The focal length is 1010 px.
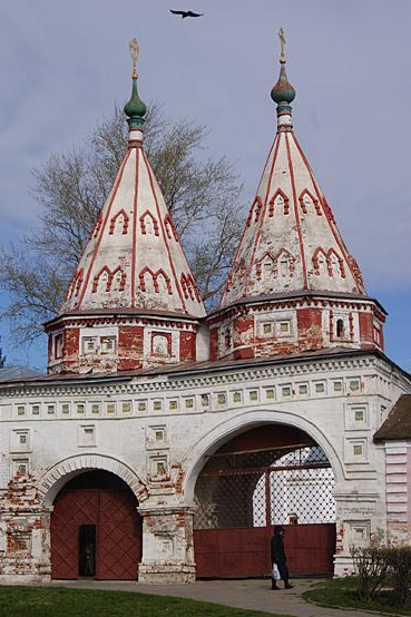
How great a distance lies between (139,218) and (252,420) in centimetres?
615

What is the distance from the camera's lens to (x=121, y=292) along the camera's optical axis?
21.4 m

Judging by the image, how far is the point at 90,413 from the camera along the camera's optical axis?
19823 mm

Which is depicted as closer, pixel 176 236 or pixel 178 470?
pixel 178 470

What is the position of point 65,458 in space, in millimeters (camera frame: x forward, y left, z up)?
(19740, 2736, -2920)

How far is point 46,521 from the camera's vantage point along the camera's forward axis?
19.8 meters

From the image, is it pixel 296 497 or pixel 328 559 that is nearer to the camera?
pixel 328 559

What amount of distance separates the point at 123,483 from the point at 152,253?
16.7 feet

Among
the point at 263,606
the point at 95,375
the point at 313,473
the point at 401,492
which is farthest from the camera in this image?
the point at 313,473

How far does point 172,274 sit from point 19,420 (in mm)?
4603

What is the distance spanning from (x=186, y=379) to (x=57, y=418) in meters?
2.81

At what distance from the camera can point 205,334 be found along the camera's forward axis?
21.7 m

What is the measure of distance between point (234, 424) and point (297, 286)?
3291 mm

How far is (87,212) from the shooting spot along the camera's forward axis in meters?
29.1

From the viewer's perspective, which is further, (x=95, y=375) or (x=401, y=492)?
(x=95, y=375)

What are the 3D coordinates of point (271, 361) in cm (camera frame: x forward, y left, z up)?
(1825, -118, -95)

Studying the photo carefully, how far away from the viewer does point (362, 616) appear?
38.5 feet

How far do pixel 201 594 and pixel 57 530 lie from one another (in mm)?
5527

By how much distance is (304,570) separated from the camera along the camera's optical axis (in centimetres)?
1782

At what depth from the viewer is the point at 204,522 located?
64.2 feet

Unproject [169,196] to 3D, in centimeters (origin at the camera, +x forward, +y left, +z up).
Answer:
(2955, 104, 326)

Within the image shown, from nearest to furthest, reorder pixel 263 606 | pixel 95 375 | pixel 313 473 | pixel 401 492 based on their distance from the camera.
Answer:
1. pixel 263 606
2. pixel 401 492
3. pixel 95 375
4. pixel 313 473

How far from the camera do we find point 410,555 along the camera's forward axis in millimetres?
12365
